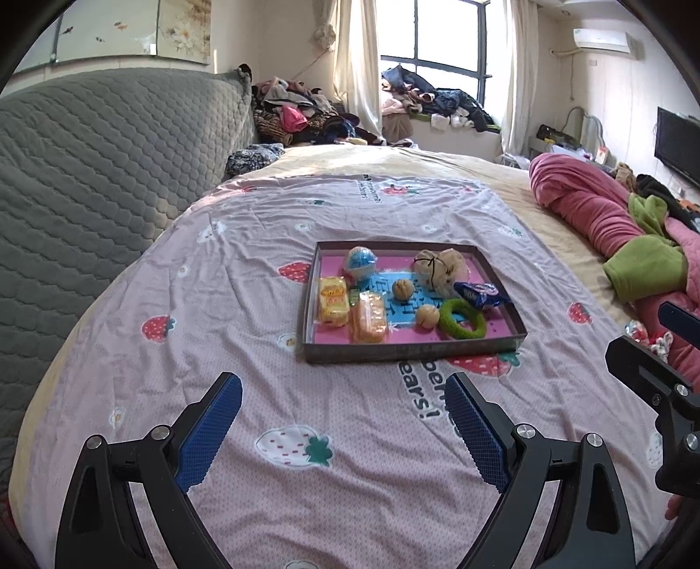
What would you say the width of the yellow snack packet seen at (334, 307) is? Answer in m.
0.039 meters
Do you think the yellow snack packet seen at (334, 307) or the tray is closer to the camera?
The tray
